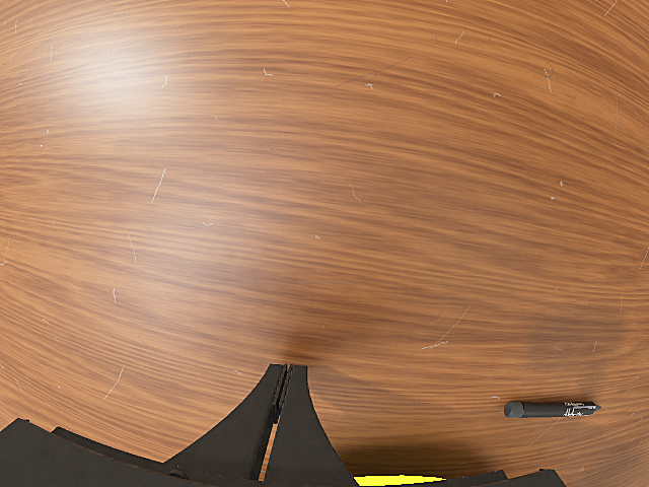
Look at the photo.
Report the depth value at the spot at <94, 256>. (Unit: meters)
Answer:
0.139 meters
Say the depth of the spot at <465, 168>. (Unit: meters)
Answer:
0.127 meters
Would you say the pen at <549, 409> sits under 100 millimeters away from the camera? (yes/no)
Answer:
no
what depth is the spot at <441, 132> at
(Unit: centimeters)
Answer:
12.4 centimeters
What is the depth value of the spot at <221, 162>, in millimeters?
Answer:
130 millimeters
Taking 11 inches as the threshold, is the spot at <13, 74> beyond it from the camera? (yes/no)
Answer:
no
